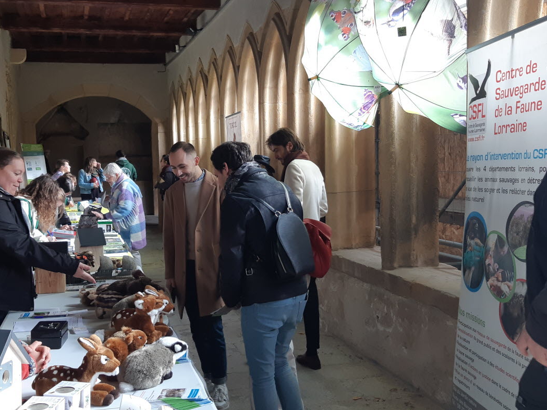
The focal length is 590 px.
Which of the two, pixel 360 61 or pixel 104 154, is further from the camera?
pixel 104 154

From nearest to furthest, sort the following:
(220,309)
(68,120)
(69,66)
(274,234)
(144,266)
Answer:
(274,234) < (220,309) < (144,266) < (69,66) < (68,120)

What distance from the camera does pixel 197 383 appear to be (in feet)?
6.07

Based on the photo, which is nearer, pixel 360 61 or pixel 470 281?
pixel 470 281

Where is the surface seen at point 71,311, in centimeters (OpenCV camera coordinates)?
(-95, 50, 273)

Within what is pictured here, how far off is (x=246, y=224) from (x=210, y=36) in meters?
7.47

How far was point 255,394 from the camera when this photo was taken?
2.60 m

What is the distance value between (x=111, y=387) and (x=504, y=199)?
171 centimetres

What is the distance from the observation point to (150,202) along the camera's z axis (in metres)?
18.4

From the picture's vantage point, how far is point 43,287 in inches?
125

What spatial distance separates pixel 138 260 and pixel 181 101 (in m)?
8.69

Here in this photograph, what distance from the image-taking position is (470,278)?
2730 millimetres

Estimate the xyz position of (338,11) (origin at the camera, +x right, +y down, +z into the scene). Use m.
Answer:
(0.39, -1.16, 3.54)

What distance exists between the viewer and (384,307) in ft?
13.3

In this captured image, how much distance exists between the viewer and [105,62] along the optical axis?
13.7 metres

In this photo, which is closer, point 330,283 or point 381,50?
point 381,50

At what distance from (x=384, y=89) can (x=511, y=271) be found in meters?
1.47

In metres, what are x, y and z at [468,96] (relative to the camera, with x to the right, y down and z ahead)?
(0.88, -0.49, 2.72)

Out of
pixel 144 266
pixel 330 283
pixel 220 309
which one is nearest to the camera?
pixel 220 309

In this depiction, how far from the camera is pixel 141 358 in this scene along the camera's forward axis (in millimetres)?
1808

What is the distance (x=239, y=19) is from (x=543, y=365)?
6.81 meters

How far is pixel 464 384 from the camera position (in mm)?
2835

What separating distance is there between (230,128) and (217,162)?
5.46 m
